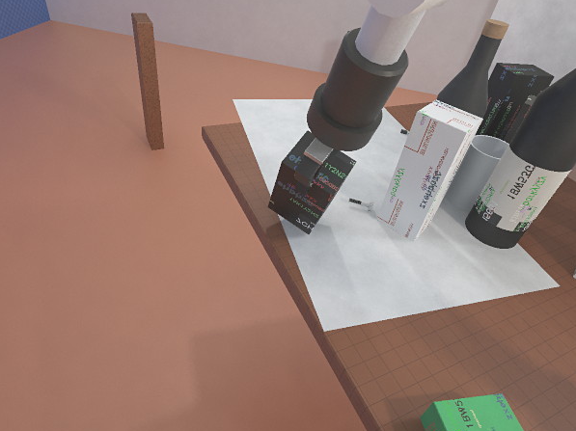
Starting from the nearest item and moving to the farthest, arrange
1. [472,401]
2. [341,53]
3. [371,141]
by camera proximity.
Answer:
[341,53] < [472,401] < [371,141]

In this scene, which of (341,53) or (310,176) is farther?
(310,176)

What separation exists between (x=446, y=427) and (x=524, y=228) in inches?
14.82

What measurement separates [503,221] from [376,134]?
0.365 meters

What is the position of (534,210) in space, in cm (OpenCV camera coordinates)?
(37.3, -0.7, 58.3)

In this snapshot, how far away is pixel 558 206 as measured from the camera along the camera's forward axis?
753 mm

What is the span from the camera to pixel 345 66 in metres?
0.349

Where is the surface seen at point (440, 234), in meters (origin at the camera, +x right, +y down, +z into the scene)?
(0.254, 0.032, 0.642)

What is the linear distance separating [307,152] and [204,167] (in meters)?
1.536

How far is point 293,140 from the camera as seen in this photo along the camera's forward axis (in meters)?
0.813

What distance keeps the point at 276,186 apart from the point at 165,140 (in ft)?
5.378

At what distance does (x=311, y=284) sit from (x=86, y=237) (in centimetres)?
120.9

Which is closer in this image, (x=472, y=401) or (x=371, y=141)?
(x=472, y=401)

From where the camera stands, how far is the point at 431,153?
0.533m

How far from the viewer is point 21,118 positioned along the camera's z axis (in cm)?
199.1

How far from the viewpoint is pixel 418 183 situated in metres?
0.567

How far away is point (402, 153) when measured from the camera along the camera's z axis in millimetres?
562

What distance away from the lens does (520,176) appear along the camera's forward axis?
558 millimetres

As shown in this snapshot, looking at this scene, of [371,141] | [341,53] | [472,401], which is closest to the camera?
[341,53]

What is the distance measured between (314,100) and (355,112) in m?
0.052

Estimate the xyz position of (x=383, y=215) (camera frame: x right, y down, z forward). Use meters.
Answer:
(0.158, 0.000, 0.635)

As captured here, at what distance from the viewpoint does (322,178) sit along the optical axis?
48.5cm
